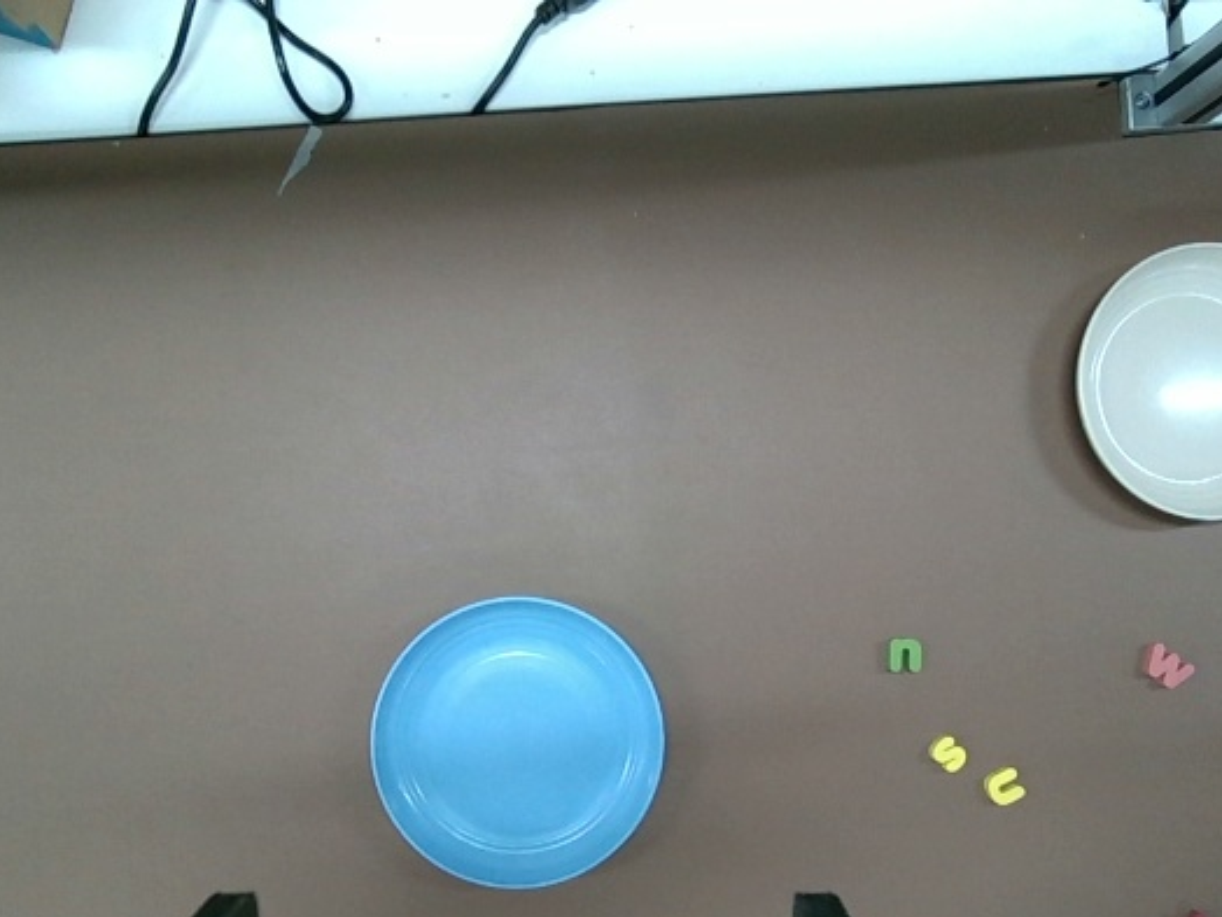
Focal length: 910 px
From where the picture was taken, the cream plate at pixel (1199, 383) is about 65.4 cm away.
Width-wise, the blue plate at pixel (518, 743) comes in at 20.1 cm.
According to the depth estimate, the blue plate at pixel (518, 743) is 62.9 cm from the camera.
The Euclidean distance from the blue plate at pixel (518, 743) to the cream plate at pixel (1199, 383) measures 55.8 cm.
